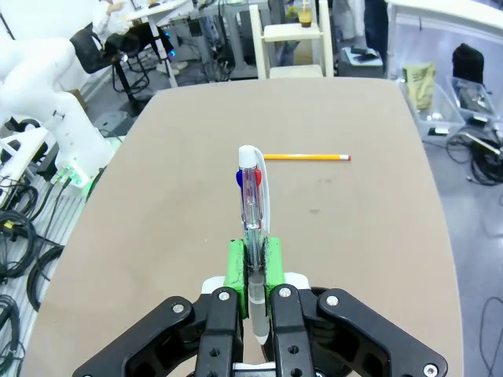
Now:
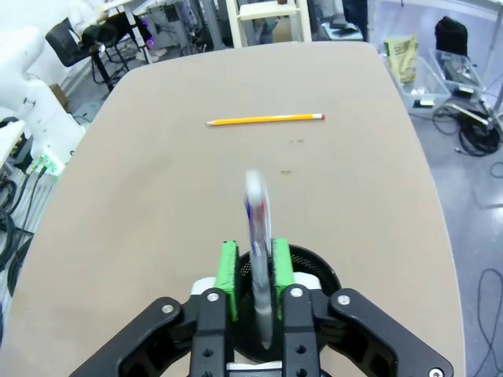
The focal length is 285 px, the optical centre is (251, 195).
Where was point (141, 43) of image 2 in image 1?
[164, 55]
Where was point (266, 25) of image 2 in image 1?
[287, 44]
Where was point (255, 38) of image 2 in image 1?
[276, 57]
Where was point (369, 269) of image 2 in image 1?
[385, 304]
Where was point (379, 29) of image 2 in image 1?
[398, 53]
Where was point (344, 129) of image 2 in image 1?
[368, 171]
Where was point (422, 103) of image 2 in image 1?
[437, 131]
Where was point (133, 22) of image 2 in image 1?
[156, 34]
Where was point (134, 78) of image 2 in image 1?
[162, 100]
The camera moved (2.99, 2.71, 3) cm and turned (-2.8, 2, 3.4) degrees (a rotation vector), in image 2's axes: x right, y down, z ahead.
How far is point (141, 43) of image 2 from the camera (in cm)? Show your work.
In image 1: (164, 55)
Lens distortion: too large to triangulate
Depth by eye ≈ 195.9 cm
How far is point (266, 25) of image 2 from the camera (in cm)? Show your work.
In image 1: (287, 44)
Lens distortion: too large to triangulate
Depth by eye ≈ 217.7 cm
